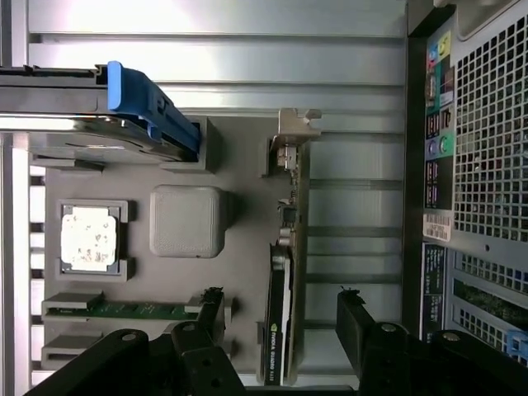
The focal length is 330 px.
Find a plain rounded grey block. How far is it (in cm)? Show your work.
Pixel: (188, 221)
Edges: (149, 221), (227, 221)
Apparent size = 227 - 149 = 78 px
True size ≈ 3.1 cm
Depth = focal length * true size / apparent size = 330 * 3.1 / 78 = 13.1 cm
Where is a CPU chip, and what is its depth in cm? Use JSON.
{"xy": [88, 238], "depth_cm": 25.2}
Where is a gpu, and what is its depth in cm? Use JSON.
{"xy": [289, 214], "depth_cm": 19.4}
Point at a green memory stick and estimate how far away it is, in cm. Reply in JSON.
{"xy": [135, 308], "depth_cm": 25.5}
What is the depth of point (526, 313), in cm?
17.3
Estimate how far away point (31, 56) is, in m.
0.270
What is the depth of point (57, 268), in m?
0.254
